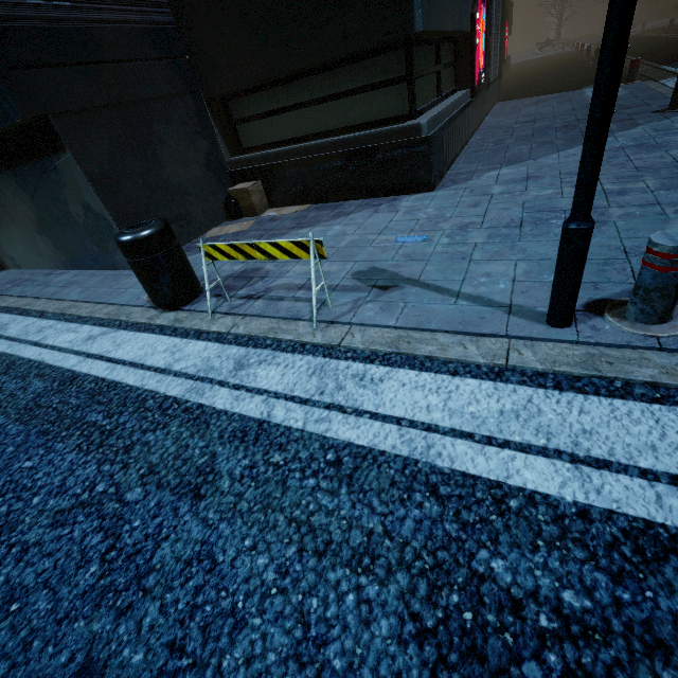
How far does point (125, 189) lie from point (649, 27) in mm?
50135

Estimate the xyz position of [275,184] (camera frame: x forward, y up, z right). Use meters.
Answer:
(6.57, 2.99, -1.22)

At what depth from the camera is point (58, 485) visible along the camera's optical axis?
227 centimetres

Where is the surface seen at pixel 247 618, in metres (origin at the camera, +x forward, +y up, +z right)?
(1.44, -1.19, -0.39)

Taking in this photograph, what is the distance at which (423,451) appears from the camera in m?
1.89

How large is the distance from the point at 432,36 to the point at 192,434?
23.6 feet

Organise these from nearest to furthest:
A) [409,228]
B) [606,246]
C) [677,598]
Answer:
1. [677,598]
2. [606,246]
3. [409,228]

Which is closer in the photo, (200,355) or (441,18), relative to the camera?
(200,355)

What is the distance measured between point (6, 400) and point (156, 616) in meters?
3.03

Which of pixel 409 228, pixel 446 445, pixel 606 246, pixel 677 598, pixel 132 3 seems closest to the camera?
pixel 677 598

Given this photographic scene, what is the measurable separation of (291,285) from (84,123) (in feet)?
12.5

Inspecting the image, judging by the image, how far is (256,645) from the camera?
4.47ft

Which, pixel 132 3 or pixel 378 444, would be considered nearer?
pixel 378 444

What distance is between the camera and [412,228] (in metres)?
4.44

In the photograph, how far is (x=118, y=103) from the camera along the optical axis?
16.3ft

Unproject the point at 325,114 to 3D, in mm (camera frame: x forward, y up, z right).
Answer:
(5977, 3950, -233)

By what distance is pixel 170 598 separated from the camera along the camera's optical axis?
1.57 m

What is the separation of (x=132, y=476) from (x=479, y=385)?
7.64 feet

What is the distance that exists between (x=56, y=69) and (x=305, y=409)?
18.0 ft

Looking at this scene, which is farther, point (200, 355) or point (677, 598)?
point (200, 355)

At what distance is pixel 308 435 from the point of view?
2.15m

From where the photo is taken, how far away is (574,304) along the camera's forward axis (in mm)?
2248

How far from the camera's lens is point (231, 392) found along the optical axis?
104 inches
